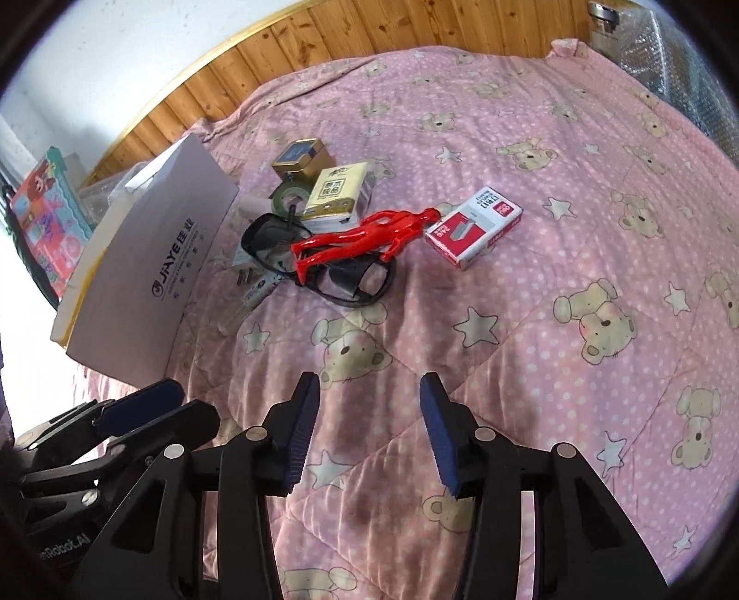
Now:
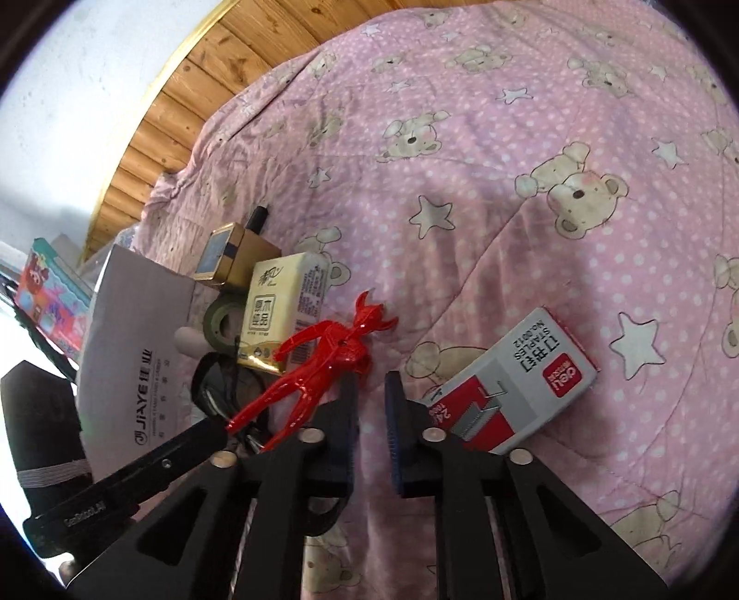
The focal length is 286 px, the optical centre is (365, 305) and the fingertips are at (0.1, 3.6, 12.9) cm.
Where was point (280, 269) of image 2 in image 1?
[348, 168]
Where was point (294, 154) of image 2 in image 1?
[348, 120]
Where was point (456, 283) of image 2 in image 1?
[461, 181]
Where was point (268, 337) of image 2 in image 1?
[339, 197]
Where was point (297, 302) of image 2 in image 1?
[361, 183]
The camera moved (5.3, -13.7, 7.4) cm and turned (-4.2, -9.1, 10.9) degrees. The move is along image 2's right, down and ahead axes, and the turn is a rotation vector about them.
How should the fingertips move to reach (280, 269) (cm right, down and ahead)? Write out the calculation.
In image 1: (348, 168)
Lens distortion: too large to triangulate
Depth ≈ 17.1 cm
Right of the camera ≈ -5.3 cm
Down from the camera ≈ -2.3 cm
From the fingertips = (right, down, depth) - fingertips = (-5.3, -2.3, 17.1) - (0.1, 3.6, 12.9) = (-5.4, -5.9, 4.2) cm
Between the fingers? no
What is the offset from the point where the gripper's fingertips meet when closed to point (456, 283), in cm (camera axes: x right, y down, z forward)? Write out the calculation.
In image 1: (461, 181)
Lens distortion: too large to triangulate
Depth ≈ 13.4 cm
Right of the camera ≈ 4.4 cm
Down from the camera ≈ -1.1 cm
From the fingertips = (right, down, depth) - fingertips = (4.4, -1.1, 13.4) - (0.1, 3.6, 12.9) = (4.3, -4.7, 0.5) cm
Between the fingers? no
